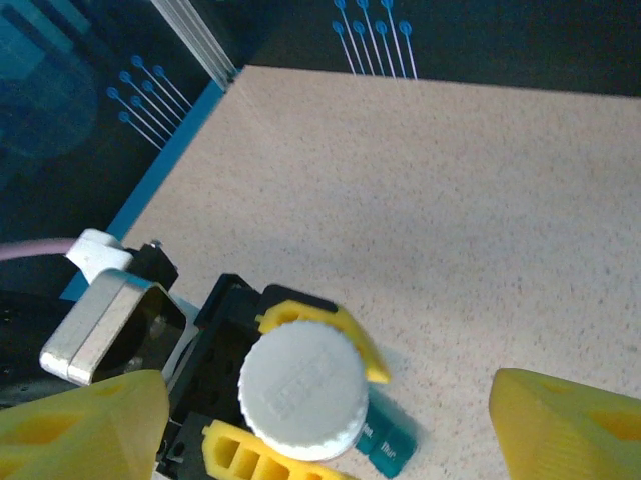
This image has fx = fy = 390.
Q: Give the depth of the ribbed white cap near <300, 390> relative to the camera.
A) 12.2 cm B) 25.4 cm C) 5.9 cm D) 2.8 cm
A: A) 12.2 cm
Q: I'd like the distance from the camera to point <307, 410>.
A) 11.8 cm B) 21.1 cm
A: A) 11.8 cm
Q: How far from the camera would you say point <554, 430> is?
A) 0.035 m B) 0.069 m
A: B) 0.069 m
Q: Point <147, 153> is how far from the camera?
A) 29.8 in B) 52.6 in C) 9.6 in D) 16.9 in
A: A) 29.8 in
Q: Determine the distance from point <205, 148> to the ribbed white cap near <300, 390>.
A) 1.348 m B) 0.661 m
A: B) 0.661 m
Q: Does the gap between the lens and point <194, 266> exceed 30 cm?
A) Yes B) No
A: A) Yes
